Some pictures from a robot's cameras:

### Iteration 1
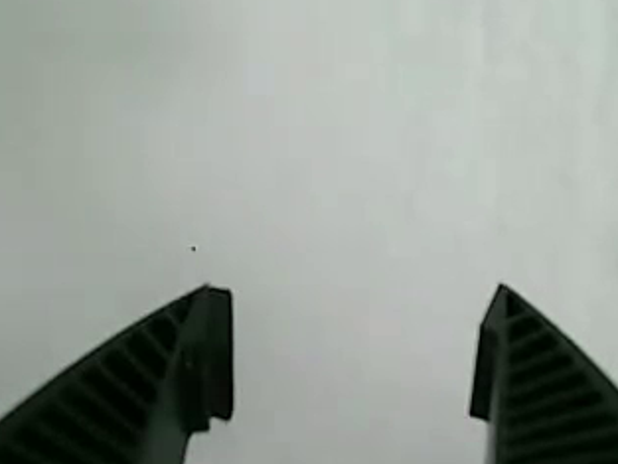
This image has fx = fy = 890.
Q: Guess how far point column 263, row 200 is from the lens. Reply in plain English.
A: The depth of point column 263, row 200 is 218 mm.
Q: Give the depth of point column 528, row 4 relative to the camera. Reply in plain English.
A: Relative to the camera, point column 528, row 4 sits at a depth of 194 mm.

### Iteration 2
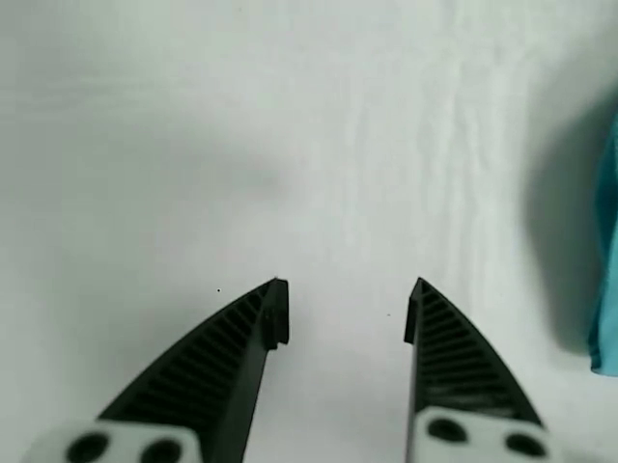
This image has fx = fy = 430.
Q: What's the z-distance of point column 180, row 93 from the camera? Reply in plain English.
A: Point column 180, row 93 lies at roughly 184 mm from the camera.

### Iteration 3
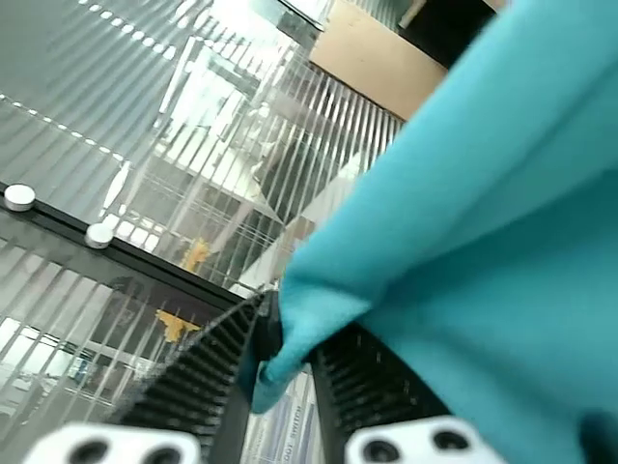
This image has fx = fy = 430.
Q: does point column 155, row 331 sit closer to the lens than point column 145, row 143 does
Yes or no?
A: Yes.
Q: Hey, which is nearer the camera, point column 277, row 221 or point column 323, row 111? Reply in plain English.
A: Between point column 277, row 221 and point column 323, row 111, the one closer to the camera is point column 277, row 221.
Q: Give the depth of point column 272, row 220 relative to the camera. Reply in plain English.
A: In camera coordinates, point column 272, row 220 has a depth of 1056 mm.
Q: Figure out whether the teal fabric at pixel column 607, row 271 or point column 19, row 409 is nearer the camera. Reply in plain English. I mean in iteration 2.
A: Depth-wise, of point column 19, row 409 and the teal fabric at pixel column 607, row 271, the nearer is the teal fabric at pixel column 607, row 271.
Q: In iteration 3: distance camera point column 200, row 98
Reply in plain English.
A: The depth of point column 200, row 98 is 1091 mm.
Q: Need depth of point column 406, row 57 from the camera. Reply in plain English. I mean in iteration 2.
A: Relative to the camera, point column 406, row 57 sits at a depth of 165 mm.
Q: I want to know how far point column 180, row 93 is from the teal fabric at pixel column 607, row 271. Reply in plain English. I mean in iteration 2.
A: From point column 180, row 93 to the teal fabric at pixel column 607, row 271 it is 183 mm.
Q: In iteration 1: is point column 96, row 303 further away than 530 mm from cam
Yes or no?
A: No.
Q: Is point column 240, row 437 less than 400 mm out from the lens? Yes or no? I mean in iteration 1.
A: Yes.
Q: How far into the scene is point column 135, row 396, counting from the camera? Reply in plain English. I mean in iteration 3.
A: The range from the camera to point column 135, row 396 is 85 mm.
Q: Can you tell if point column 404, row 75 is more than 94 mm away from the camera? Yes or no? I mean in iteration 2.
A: Yes.
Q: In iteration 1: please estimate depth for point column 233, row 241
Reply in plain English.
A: The range from the camera to point column 233, row 241 is 222 mm.
